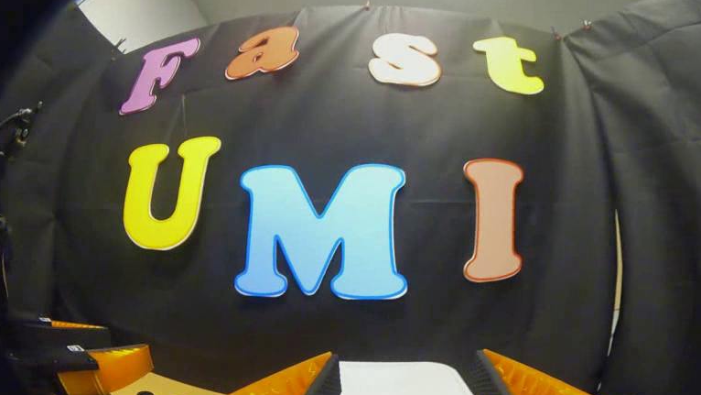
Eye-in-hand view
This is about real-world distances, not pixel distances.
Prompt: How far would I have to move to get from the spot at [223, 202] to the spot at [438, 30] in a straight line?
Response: 77.7 cm

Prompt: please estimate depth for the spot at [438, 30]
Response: 71.3 cm

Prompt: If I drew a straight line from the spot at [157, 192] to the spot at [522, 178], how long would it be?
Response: 83.9 cm

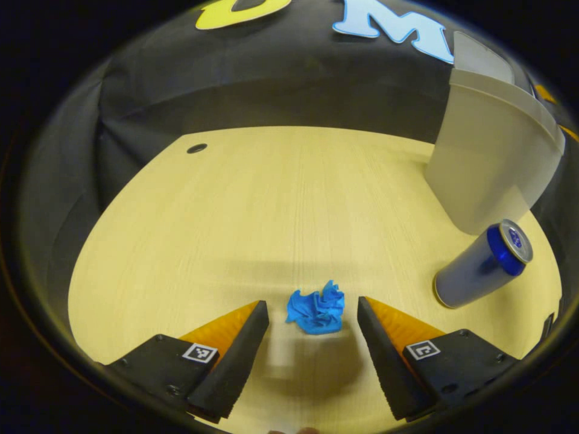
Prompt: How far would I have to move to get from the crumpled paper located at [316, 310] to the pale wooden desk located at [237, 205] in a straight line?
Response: 19.9 cm

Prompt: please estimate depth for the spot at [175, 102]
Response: 42.0 cm

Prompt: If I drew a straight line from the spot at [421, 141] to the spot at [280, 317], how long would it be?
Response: 67.3 cm

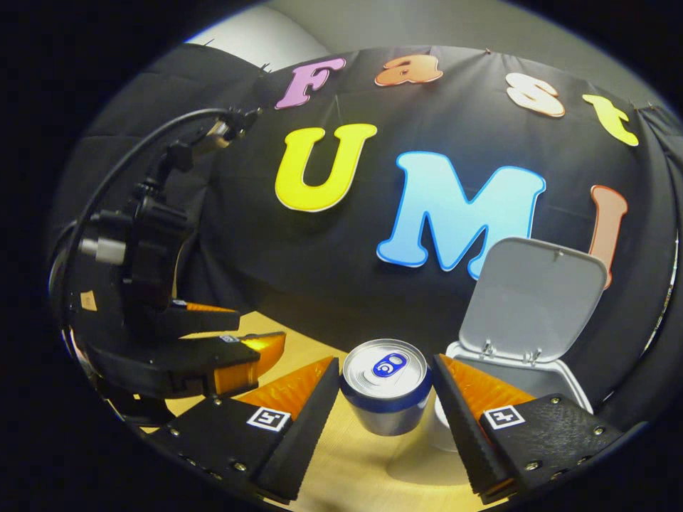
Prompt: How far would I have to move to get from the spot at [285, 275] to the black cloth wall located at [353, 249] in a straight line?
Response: 21.9 cm

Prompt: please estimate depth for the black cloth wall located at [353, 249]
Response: 51.6 cm

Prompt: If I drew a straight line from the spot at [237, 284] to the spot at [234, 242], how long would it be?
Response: 15.5 cm

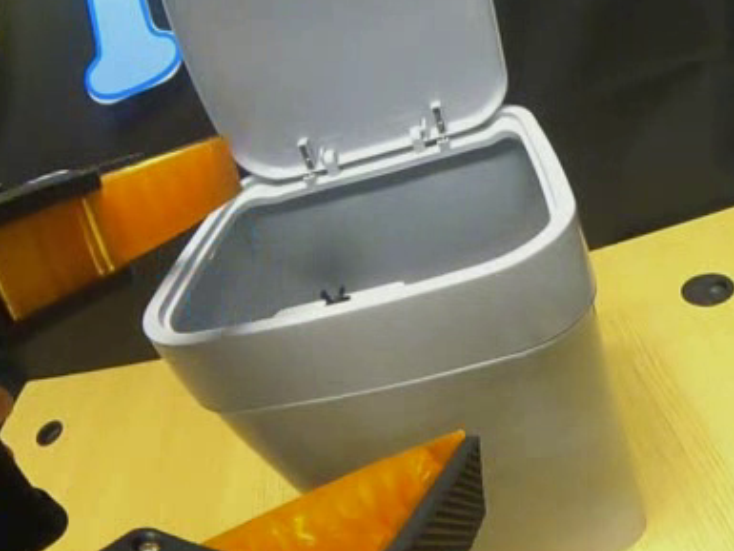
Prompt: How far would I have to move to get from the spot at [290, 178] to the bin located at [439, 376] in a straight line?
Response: 20.0 cm

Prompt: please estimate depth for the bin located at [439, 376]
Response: 23.0 cm

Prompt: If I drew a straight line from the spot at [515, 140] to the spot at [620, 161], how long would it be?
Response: 28.2 cm

